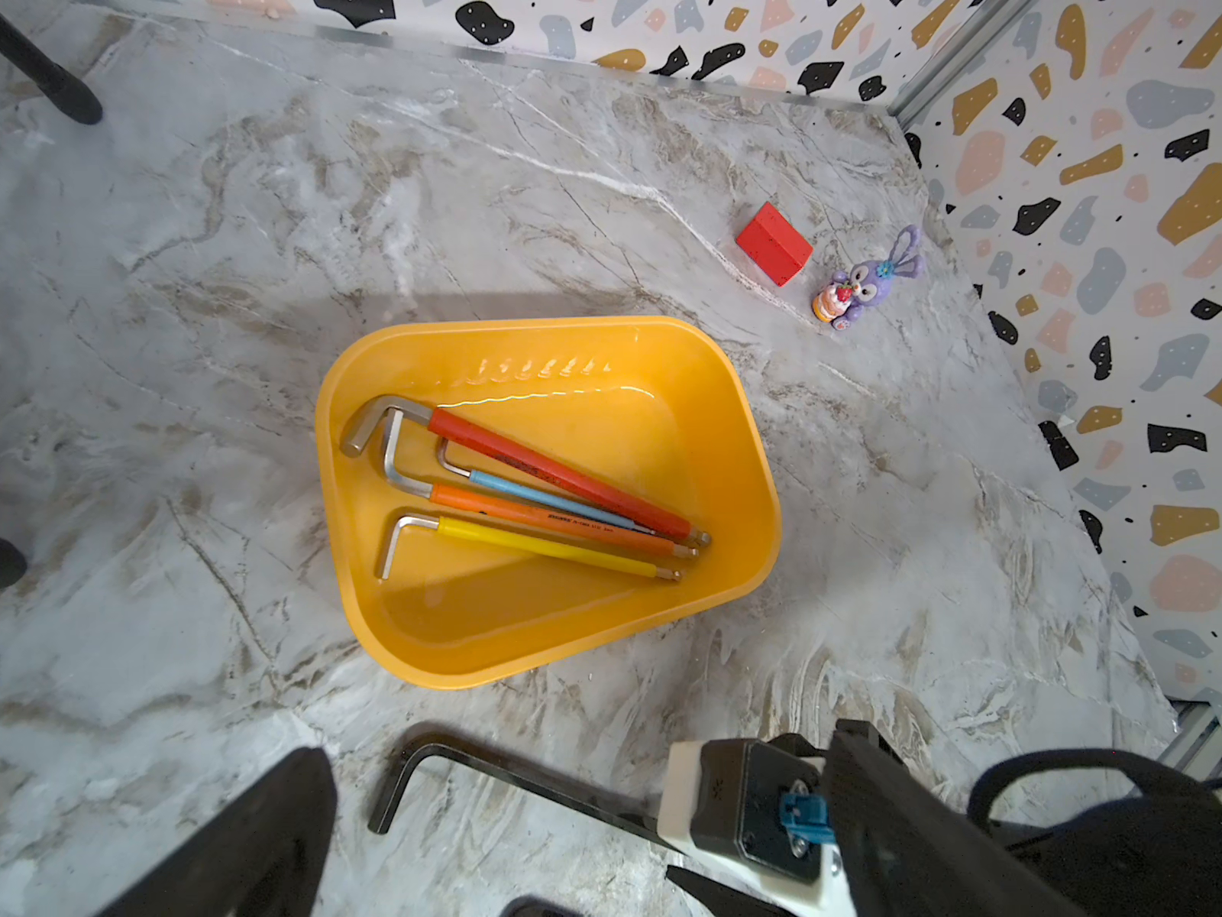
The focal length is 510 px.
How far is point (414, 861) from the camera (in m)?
0.248
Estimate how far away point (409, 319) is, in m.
0.321
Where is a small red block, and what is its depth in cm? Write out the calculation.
Position in the image: (769, 240)
Opposite edges: (751, 221), (799, 270)
Apparent span = sqrt((799 - 751)**2 + (270 - 221)**2) = 69 px
True span ~ 5.6 cm
Depth = focal length * true span / apparent span = 510 * 5.6 / 69 = 41.4 cm
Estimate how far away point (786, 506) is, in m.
0.395
